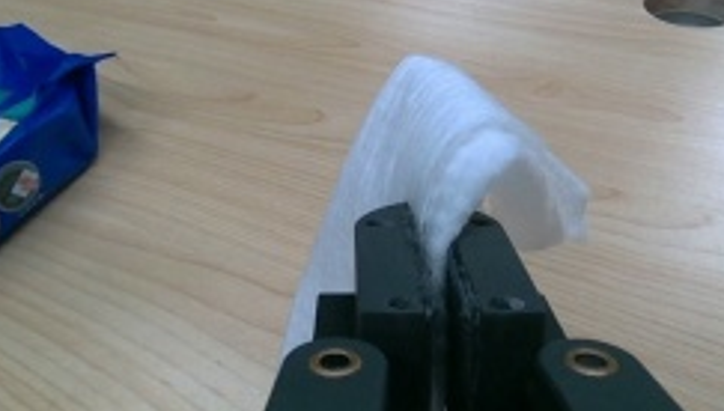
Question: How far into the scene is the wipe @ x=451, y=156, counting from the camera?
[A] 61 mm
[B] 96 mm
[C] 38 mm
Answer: B

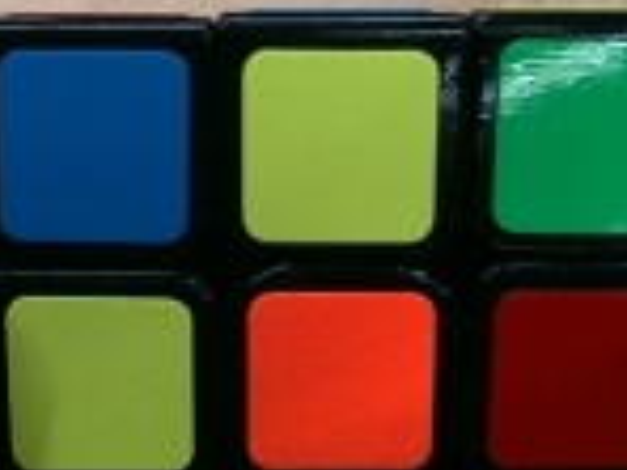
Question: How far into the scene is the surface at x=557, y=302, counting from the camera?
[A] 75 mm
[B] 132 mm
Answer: A

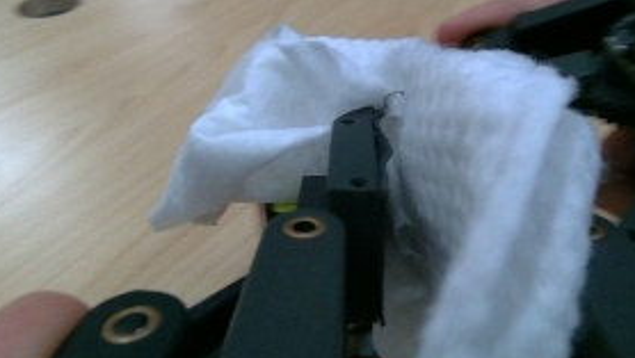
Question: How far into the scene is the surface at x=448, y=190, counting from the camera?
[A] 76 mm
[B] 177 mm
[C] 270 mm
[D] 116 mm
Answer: A

